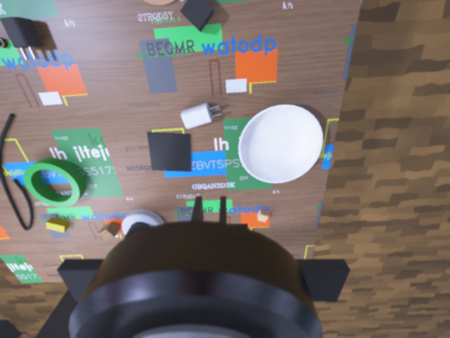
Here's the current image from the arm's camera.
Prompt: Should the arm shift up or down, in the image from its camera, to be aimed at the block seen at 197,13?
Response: Nudge it up.

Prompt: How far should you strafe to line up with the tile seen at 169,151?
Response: Best guess: 9.8 centimeters left.

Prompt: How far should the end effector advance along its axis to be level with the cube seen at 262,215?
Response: About 24.1 centimeters along the axis.

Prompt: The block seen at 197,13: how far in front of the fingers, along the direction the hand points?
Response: 23.2 centimeters along the approach axis.

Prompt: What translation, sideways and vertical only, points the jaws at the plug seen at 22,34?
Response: Just 27.0 centimeters left and 10.9 centimeters up.

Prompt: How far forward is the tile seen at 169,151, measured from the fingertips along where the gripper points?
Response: Close to 25.6 centimeters.

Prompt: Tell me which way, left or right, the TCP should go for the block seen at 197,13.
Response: left

